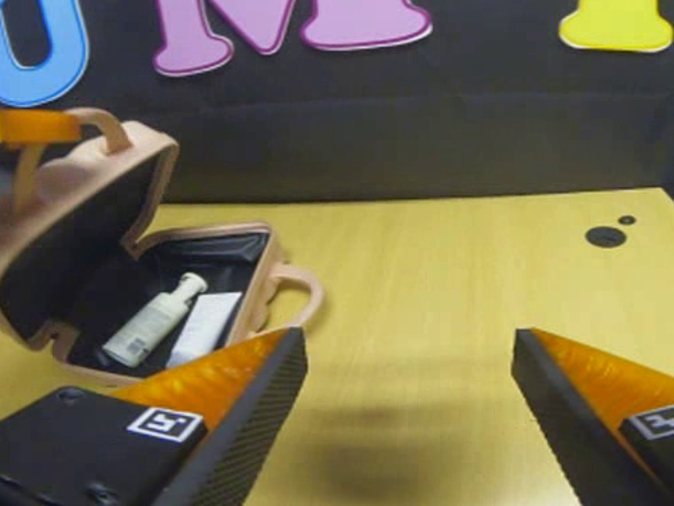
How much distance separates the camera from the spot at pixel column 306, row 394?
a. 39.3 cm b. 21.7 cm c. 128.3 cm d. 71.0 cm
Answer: a
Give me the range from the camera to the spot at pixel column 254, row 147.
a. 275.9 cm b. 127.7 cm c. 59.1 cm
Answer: c
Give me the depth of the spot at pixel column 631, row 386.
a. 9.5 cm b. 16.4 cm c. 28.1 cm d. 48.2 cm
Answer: a
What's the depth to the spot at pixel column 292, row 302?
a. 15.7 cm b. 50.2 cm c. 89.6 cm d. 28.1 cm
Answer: b
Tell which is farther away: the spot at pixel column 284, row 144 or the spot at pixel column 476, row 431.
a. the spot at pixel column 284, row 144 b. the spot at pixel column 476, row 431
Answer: a
